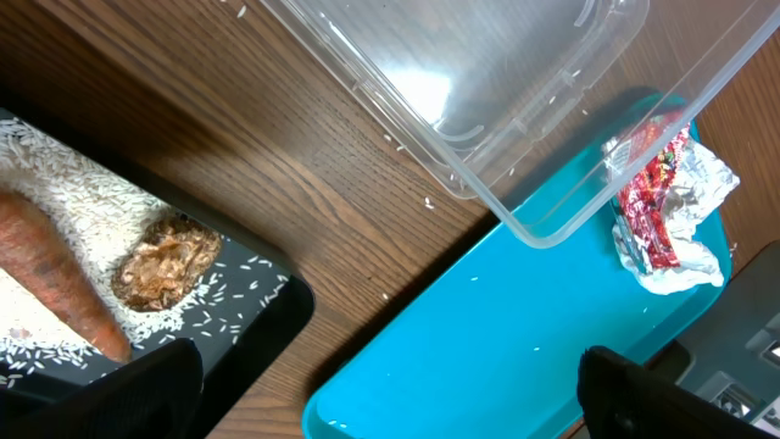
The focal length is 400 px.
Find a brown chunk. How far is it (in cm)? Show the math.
Pixel: (172, 257)
Endpoints: (134, 309), (197, 222)
Apparent span = √((197 - 134)² + (309 - 222)²) = 107 px
Physical span ≈ 6.4 cm
Depth = focal length × physical span / apparent span = 400 × 6.4 / 107 = 23.9 cm
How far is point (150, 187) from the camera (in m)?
0.214
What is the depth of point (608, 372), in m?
0.083
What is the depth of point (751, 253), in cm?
46.1
